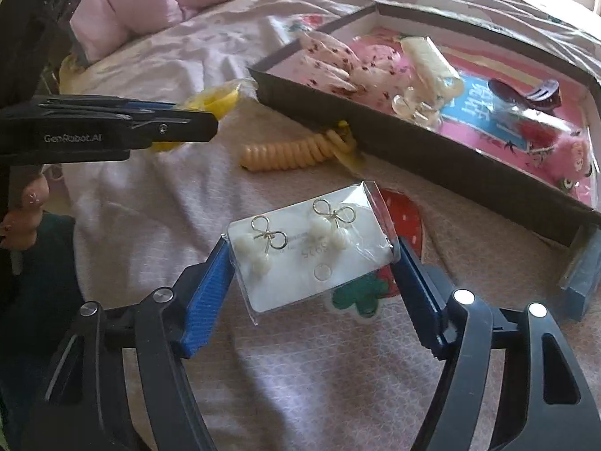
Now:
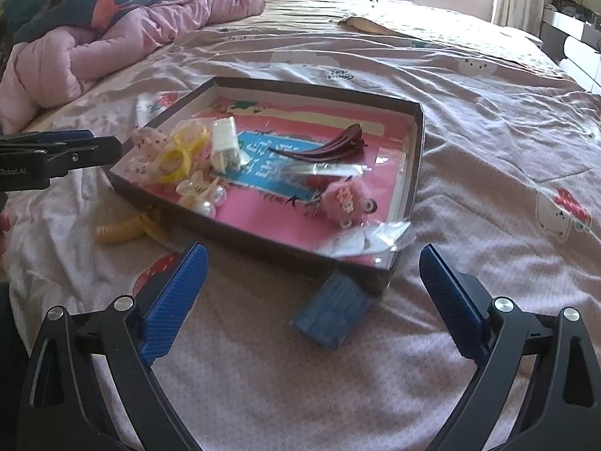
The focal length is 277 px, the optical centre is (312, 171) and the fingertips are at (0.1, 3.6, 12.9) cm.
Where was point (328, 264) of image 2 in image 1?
[590, 220]
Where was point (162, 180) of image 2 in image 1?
[359, 93]
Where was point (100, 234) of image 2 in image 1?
[251, 156]
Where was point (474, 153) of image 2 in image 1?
out of view
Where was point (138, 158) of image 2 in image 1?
[314, 62]
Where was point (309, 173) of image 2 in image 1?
[528, 119]
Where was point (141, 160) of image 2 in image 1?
[319, 66]
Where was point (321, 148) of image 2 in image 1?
[528, 97]
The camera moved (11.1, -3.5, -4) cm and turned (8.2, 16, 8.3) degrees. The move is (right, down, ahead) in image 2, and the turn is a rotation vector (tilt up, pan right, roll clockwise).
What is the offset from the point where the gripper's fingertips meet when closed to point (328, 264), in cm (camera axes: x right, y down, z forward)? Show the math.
Same point in image 1: (590, 220)
Lens distortion: too large to triangulate
Depth ≈ 16.1 cm
Right of the camera ≈ 0.9 cm
Down from the camera ≈ 5.6 cm
Offset = (right, down, depth) − fingertips = (0.9, 5.6, 16.1) − (0.1, 3.6, 12.9) = (0.8, 2.0, 3.2) cm
Between the fingers? no
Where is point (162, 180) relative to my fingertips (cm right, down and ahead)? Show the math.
Same point in image 1: (359, 93)
Lens distortion: too large to triangulate
Depth ≈ 22.7 cm
Right of the camera ≈ -13.8 cm
Down from the camera ≈ 0.8 cm
Offset = (right, down, depth) − fingertips = (-13.8, 0.8, 22.7) − (0.1, 3.6, 12.9) = (-13.9, -2.8, 9.8) cm
Between the fingers? no
